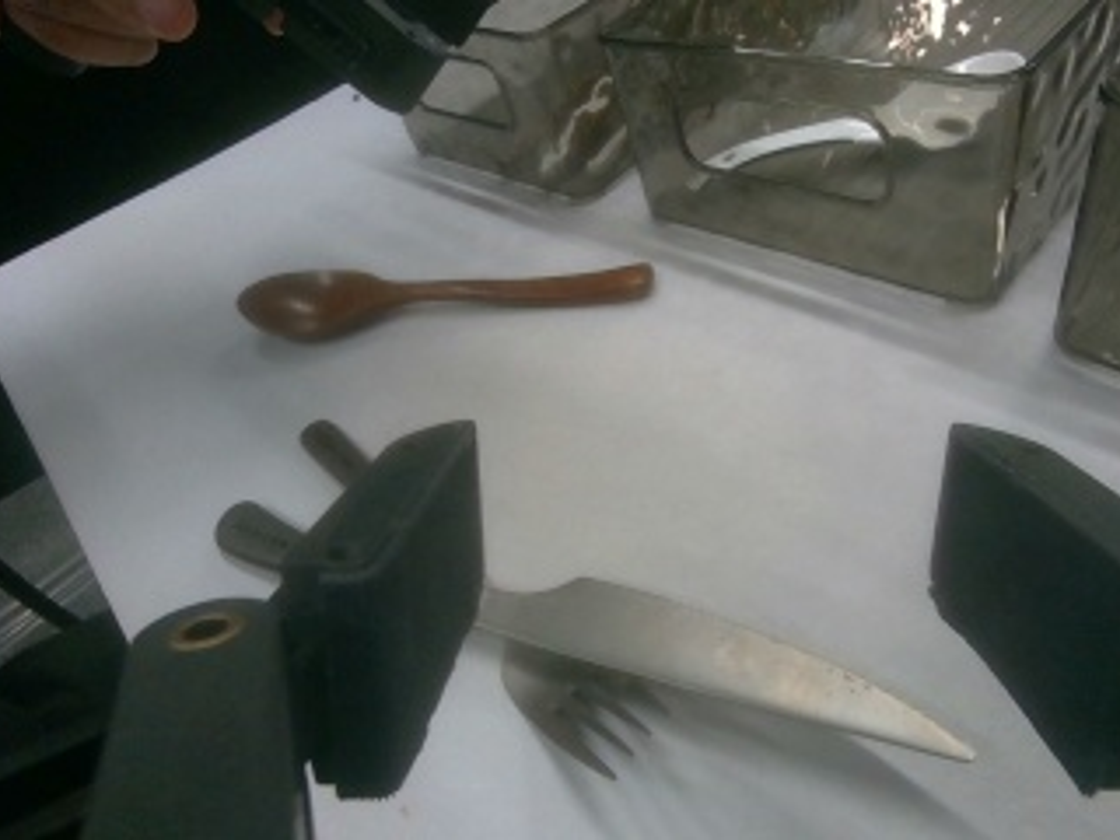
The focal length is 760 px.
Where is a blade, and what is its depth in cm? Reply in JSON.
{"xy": [722, 652], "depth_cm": 16.7}
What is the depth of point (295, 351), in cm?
32.0
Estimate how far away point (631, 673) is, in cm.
18.6
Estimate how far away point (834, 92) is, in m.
0.221
